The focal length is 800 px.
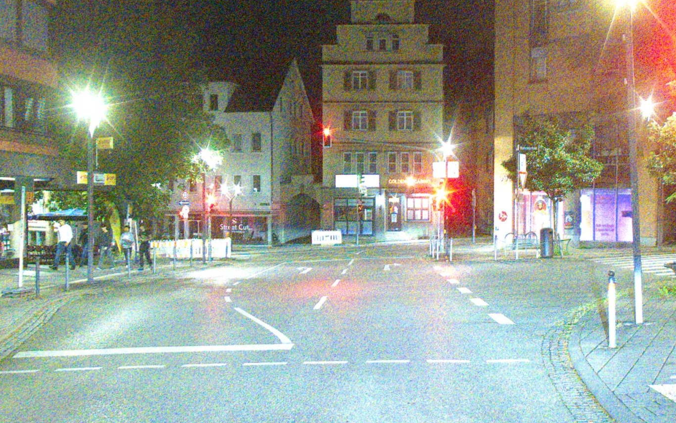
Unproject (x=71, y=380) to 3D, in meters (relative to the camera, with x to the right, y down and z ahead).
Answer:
(-2.82, 1.70, 8.67)

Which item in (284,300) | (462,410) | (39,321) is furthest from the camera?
(284,300)

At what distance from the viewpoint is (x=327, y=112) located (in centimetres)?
6292

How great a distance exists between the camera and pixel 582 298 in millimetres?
15413

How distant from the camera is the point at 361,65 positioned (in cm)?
6238

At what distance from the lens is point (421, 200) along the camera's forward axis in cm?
6353

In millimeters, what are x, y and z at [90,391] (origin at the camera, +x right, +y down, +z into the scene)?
(-2402, 1669, 7970)

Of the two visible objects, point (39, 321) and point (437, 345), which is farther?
point (39, 321)

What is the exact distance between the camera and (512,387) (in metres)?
7.53

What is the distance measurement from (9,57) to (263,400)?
24.5 metres

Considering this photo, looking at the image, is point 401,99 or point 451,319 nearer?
point 451,319

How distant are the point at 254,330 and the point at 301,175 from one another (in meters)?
51.5

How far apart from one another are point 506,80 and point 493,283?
22534 mm

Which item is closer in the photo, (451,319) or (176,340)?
(176,340)

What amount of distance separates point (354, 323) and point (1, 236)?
20338 mm

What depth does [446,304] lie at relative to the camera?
1579 centimetres

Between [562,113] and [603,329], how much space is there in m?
29.6

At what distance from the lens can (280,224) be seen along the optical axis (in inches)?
2505

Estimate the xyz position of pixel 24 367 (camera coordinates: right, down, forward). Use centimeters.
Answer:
(-365, 174, 962)

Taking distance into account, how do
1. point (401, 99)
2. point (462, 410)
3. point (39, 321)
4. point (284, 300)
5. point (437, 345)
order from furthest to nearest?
point (401, 99) → point (284, 300) → point (39, 321) → point (437, 345) → point (462, 410)

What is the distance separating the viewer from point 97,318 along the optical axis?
14979 mm

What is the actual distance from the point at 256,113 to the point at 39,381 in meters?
53.7

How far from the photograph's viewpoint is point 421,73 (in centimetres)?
6190
